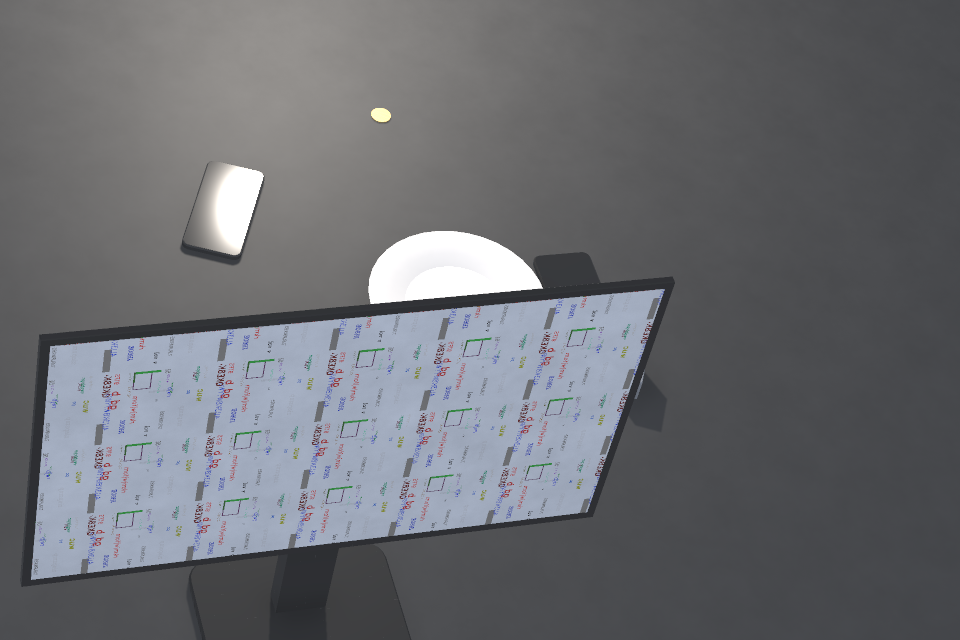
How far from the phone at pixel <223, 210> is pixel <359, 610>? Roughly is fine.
0.6 metres

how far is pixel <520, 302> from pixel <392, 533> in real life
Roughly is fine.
0.4 metres

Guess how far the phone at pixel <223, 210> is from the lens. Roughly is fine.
3.1 metres

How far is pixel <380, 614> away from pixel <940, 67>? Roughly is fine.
1.3 metres

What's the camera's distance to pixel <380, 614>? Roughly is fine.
2.7 metres

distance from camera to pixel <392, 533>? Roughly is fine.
2.6 metres

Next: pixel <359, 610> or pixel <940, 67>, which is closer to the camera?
pixel <359, 610>

